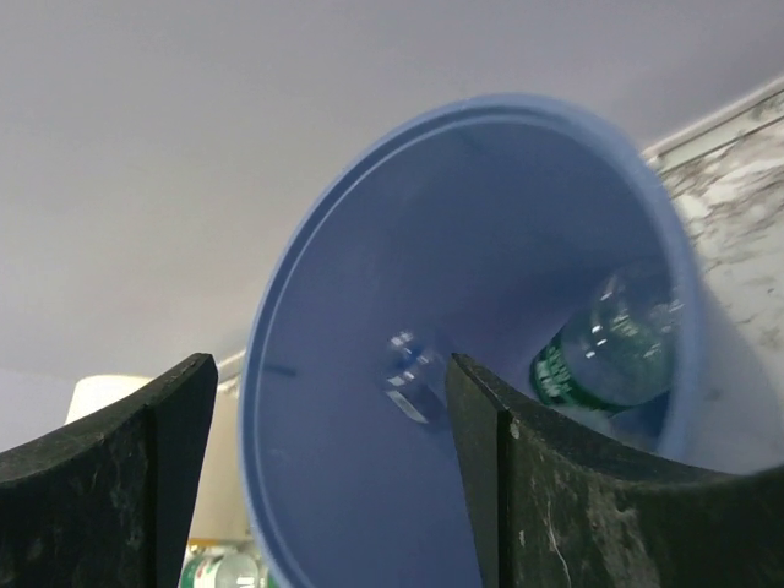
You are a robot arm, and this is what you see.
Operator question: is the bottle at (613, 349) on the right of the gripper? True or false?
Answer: true
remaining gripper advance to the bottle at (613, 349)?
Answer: about 2.9 inches
